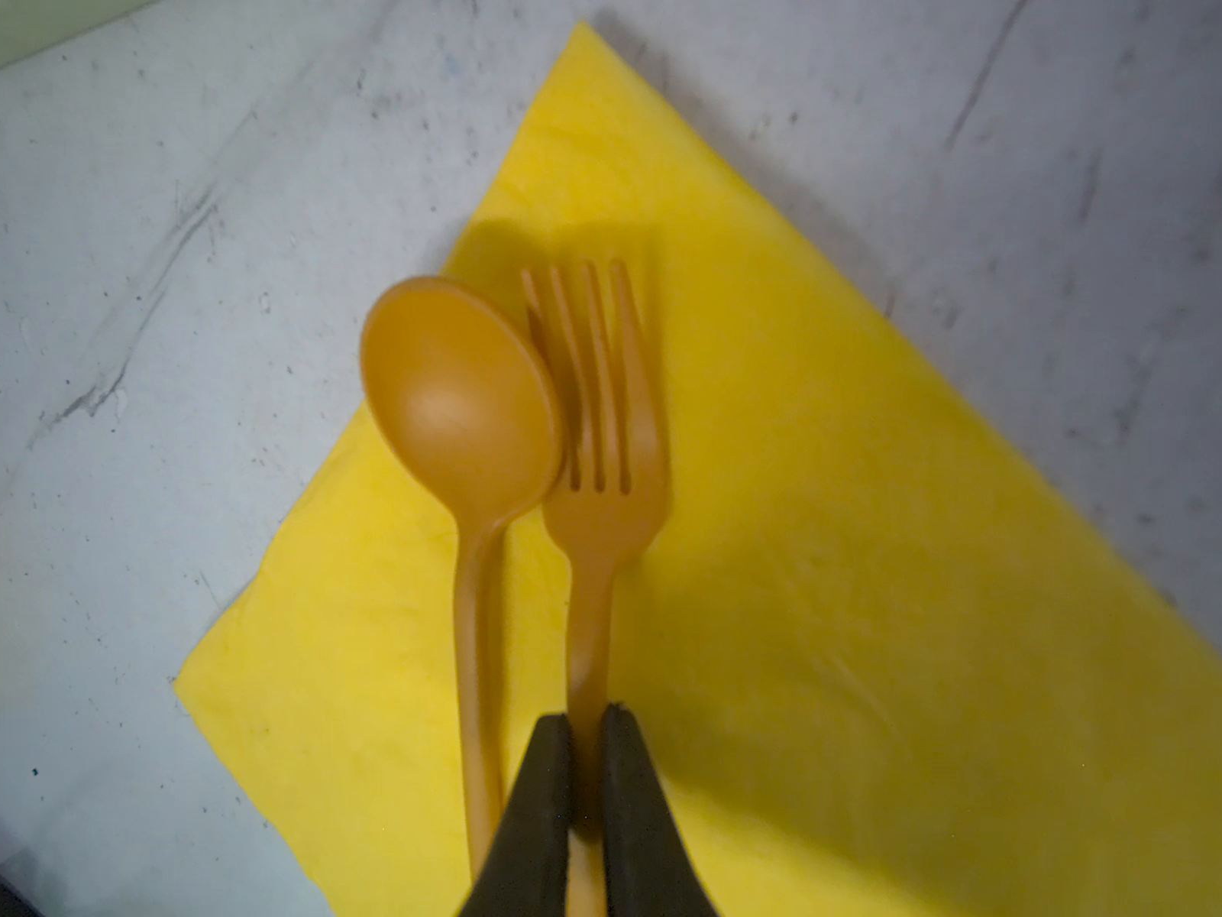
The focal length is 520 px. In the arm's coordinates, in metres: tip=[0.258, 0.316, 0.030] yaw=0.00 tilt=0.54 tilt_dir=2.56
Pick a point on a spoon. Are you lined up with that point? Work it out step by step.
Spoon: pixel (464, 413)
Spot straight below the gripper: (598, 701)
Offset right in the image ~ -0.021 m
Offset up in the image ~ 0.055 m
Image right, in the arm's axes = (cos(yaw), sin(yaw)) = (cos(0.00), sin(0.00)) = (1.000, 0.000)
Image up, in the arm's axes = (-sin(yaw), cos(yaw)) = (0.000, 1.000)
Move = offset right * image right + offset up * image up = -0.021 * (1.000, 0.000) + 0.055 * (0.000, 1.000) = (-0.021, 0.055) m
New position = tip + move = (0.258, 0.316) + (-0.021, 0.055) = (0.237, 0.371) m
Distance to move = sqrt((-0.021)**2 + 0.055**2) = 0.059 m
Lined up (within 0.02 m)? 0.059 >= 0.02, so no
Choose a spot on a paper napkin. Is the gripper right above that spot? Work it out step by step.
Paper napkin: pixel (848, 556)
Spot straight below the gripper: (598, 701)
Offset right in the image ~ 0.041 m
Offset up in the image ~ 0.036 m
Image right, in the arm's axes = (cos(yaw), sin(yaw)) = (cos(0.00), sin(0.00)) = (1.000, 0.000)
Image up, in the arm's axes = (-sin(yaw), cos(yaw)) = (0.000, 1.000)
Move = offset right * image right + offset up * image up = 0.041 * (1.000, 0.000) + 0.036 * (0.000, 1.000) = (0.041, 0.036) m
New position = tip + move = (0.258, 0.316) + (0.041, 0.036) = (0.299, 0.352) m
Distance to move = sqrt(0.041**2 + 0.036**2) = 0.055 m
Lined up (within 0.02 m)? 0.055 >= 0.02, so no
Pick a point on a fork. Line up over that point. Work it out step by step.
Fork: pixel (602, 444)
Spot straight below the gripper: (598, 701)
Offset right in the image ~ 0.002 m
Offset up in the image ~ 0.051 m
Image right, in the arm's axes = (cos(yaw), sin(yaw)) = (cos(0.00), sin(0.00)) = (1.000, 0.000)
Image up, in the arm's axes = (-sin(yaw), cos(yaw)) = (0.000, 1.000)
Move = offset right * image right + offset up * image up = 0.002 * (1.000, 0.000) + 0.051 * (0.000, 1.000) = (0.002, 0.051) m
New position = tip + move = (0.258, 0.316) + (0.002, 0.051) = (0.260, 0.367) m
Distance to move = sqrt(0.002**2 + 0.051**2) = 0.051 m
Lined up to begin with (within 0.02 m)? 0.051 >= 0.02, so no
